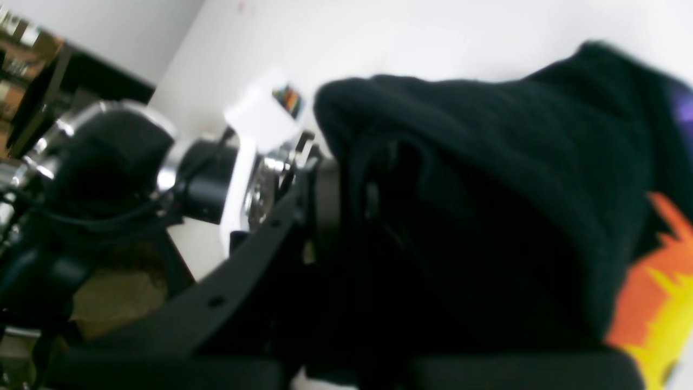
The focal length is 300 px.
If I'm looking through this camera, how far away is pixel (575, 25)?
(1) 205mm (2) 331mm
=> (1)
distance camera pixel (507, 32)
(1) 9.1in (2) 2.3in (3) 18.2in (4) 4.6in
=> (1)
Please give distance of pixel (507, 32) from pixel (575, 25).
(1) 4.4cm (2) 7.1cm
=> (1)
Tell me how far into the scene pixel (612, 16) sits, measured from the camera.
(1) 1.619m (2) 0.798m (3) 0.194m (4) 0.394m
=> (3)
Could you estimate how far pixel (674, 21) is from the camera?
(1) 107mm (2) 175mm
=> (2)
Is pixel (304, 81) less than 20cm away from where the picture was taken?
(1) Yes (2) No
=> (2)
